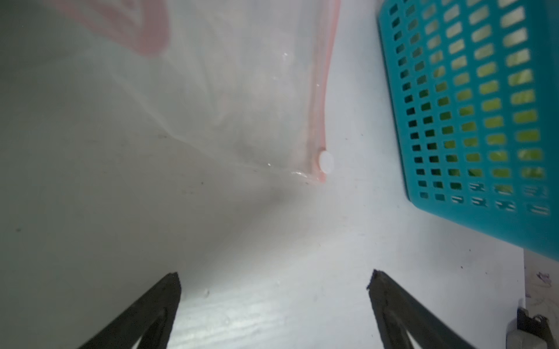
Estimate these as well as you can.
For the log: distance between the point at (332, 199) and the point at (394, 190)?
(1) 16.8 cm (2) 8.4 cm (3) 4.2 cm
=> (2) 8.4 cm
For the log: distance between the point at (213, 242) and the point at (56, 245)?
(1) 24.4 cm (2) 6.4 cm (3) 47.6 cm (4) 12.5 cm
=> (2) 6.4 cm
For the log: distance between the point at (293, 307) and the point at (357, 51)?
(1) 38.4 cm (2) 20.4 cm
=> (2) 20.4 cm
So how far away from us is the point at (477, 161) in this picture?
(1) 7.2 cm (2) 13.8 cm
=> (2) 13.8 cm
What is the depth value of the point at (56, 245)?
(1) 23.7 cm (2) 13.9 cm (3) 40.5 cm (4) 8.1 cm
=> (4) 8.1 cm
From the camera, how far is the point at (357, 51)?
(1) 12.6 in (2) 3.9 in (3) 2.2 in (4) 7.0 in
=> (4) 7.0 in
